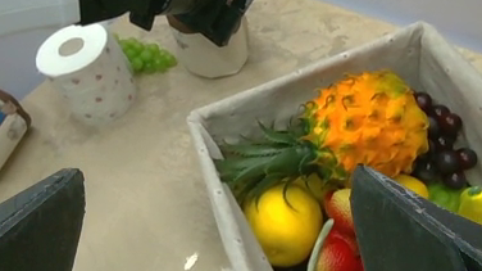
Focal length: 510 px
**Question:** To center the gripper on the pineapple near (365, 118), go left or right?
**Answer:** right

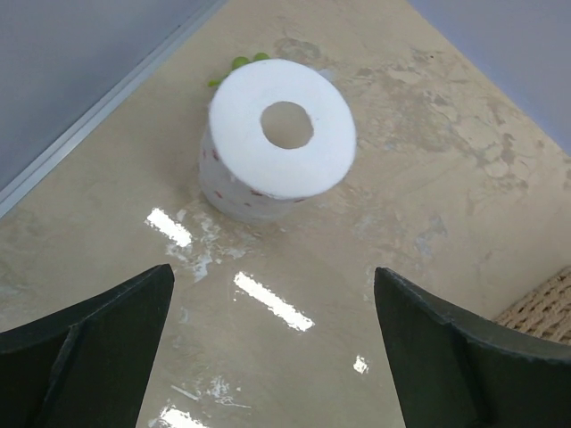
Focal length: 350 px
**Question:** To center the gripper on the wicker basket near (542, 314), go left or right?
**Answer:** right

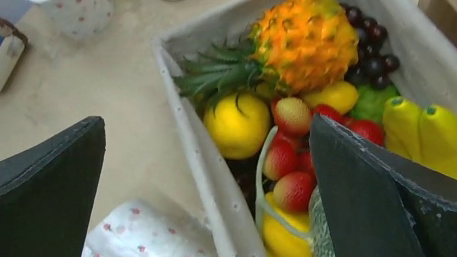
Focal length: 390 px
**Question:** To center the gripper on the pineapple near (300, 49), go left or right?
**Answer:** right

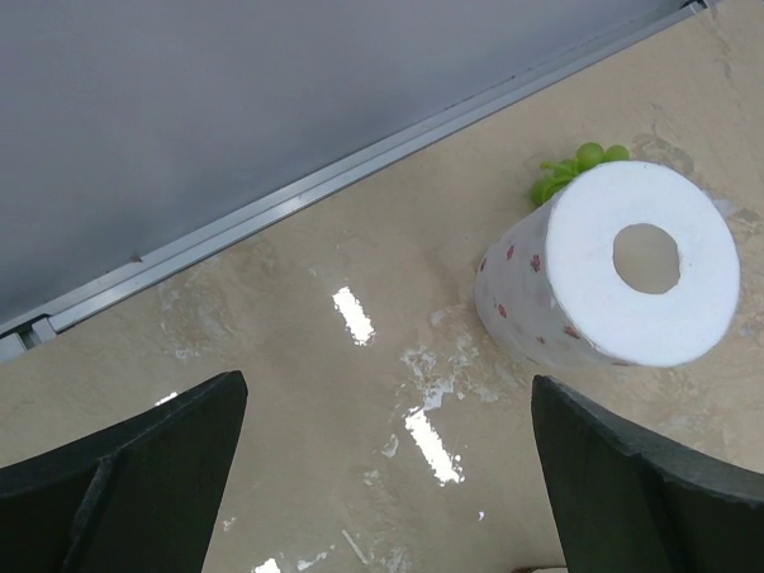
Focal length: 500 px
**Question:** To center the gripper on the aluminium strip near (69, 309), go left or right?
**Answer:** left

